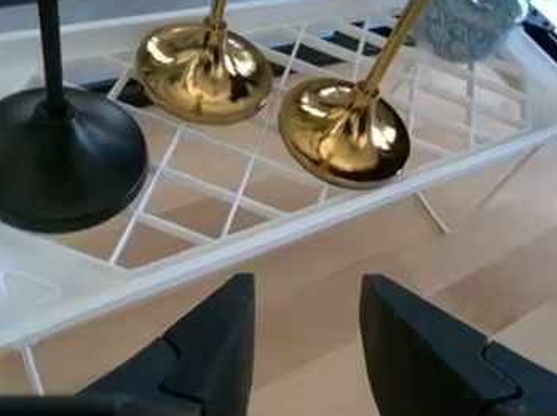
To push the white lattice rack at [99, 265] off the farther of the photo's left and right edges, which side of it do I poke, right or left?
(a) left
(b) right
=> (a) left
Assuming grippers parked at each side edge of the image and the closer one picks things up, will the right gripper pick up the matte black stemmed holder at [53, 145]?
(a) no
(b) yes
=> (a) no
